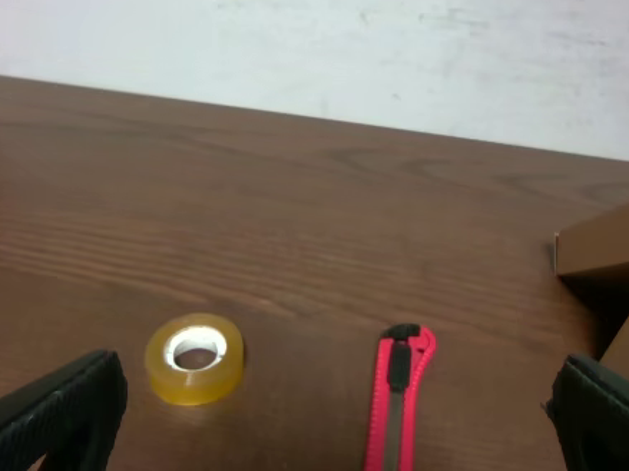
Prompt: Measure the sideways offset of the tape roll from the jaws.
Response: Approximately 8.4 centimetres to the left.

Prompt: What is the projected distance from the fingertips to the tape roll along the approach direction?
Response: The tape roll: 15.6 centimetres.

